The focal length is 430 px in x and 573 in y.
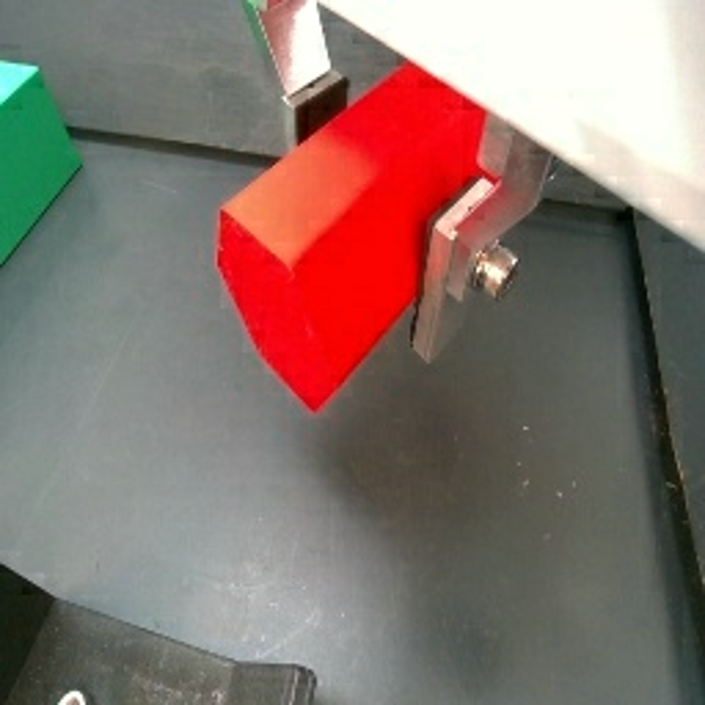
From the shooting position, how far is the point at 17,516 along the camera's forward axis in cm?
17.5

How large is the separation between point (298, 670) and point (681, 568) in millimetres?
141

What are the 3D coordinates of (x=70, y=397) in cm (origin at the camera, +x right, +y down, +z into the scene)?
(-12.9, 1.5, 20.2)

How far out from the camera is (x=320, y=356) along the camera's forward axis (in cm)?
11.3

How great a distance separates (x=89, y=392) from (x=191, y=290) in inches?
2.44

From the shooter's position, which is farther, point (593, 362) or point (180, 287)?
point (180, 287)

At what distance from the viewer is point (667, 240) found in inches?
8.10

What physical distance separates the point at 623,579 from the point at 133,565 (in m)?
0.182

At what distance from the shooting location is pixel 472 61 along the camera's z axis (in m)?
0.076

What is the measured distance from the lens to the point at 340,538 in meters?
0.166

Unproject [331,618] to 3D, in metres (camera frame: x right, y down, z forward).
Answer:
(-0.004, 0.070, 0.153)

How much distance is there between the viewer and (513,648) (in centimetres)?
14.5

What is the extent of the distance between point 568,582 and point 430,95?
0.447 ft

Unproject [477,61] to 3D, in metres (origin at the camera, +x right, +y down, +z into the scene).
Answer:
(0.023, -0.039, 0.075)

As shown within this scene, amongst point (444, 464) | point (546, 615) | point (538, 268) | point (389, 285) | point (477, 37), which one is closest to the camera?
point (477, 37)

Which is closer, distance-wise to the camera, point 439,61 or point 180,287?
point 439,61

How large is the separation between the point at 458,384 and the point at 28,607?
174mm

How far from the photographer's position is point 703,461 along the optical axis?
157 mm

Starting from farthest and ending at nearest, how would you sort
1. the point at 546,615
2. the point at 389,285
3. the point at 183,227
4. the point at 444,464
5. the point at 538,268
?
the point at 183,227 > the point at 538,268 > the point at 444,464 > the point at 546,615 > the point at 389,285

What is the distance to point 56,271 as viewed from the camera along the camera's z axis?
243 millimetres

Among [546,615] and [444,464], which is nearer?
[546,615]

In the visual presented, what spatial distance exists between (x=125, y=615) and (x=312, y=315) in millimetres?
117

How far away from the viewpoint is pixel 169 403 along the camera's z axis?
198 mm
